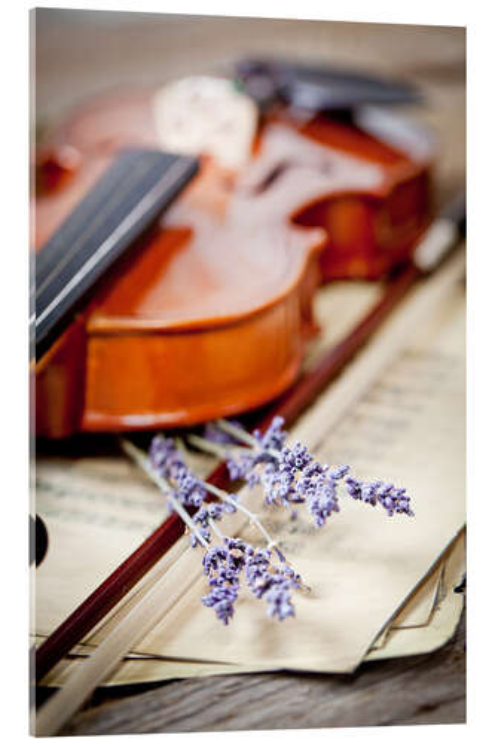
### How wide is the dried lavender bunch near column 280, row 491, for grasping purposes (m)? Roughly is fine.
0.07 m

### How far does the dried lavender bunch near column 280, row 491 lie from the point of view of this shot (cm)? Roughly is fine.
37 cm

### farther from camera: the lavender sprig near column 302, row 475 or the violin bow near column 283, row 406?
the violin bow

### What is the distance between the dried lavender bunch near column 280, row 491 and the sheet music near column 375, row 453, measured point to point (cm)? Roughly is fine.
8 cm

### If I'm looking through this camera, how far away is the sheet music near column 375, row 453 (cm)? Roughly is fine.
44 cm

